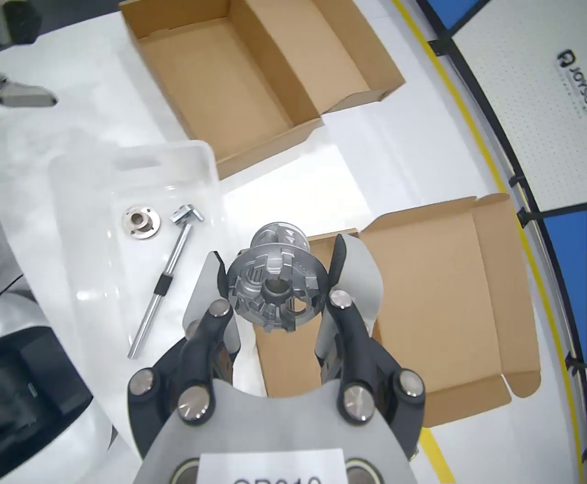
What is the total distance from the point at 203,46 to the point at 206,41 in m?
0.015

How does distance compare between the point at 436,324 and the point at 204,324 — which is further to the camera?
the point at 436,324

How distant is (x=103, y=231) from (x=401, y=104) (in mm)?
1535

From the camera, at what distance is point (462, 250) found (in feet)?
1.187

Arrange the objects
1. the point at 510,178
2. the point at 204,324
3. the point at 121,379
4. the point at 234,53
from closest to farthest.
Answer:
the point at 204,324
the point at 121,379
the point at 234,53
the point at 510,178

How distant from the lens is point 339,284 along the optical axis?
0.096 m

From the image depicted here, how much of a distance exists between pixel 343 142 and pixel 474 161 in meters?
0.970

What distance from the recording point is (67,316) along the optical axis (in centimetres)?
29.6

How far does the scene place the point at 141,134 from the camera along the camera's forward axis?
36.1 cm

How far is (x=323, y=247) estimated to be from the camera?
425 millimetres

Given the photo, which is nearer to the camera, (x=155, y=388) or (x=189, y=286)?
(x=155, y=388)

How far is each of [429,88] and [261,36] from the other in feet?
4.705

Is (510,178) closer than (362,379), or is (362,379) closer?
(362,379)

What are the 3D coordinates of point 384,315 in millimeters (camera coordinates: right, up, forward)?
(161, -134, 372)

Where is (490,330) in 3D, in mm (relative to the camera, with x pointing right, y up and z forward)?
(344, -159, 356)

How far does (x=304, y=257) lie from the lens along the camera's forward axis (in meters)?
0.115

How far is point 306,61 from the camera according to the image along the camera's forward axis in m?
0.409

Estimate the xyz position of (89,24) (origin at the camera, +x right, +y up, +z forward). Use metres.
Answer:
(-0.380, 0.405, 0.351)

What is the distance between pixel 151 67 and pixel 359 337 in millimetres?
506

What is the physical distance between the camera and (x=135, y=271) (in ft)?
1.109

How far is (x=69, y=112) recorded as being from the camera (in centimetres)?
33.2

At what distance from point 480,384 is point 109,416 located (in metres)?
0.589

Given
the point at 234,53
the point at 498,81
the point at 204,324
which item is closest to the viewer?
the point at 204,324
